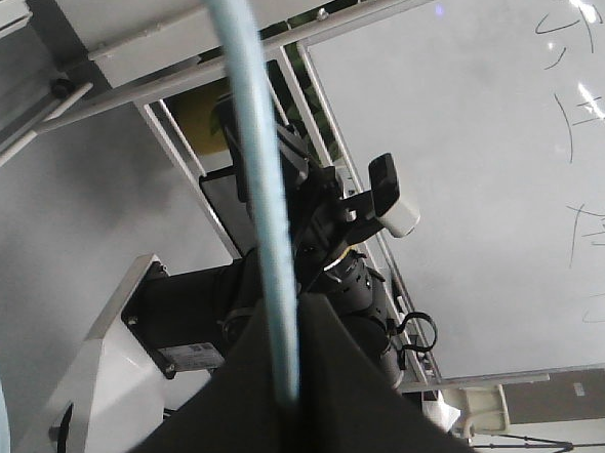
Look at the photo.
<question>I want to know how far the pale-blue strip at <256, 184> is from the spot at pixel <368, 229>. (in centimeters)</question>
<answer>About 34 centimeters.</answer>
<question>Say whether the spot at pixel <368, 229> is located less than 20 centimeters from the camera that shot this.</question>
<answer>No.</answer>
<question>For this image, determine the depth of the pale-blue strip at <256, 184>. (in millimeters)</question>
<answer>The pale-blue strip at <256, 184> sits about 76 millimeters away.</answer>
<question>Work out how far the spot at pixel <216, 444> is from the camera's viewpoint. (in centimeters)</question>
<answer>Maybe 6 centimeters.</answer>
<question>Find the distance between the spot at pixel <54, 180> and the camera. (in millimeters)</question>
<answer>Looks like 1361 millimeters.</answer>
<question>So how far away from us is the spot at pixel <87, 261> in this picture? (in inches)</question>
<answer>Maybe 56 inches.</answer>
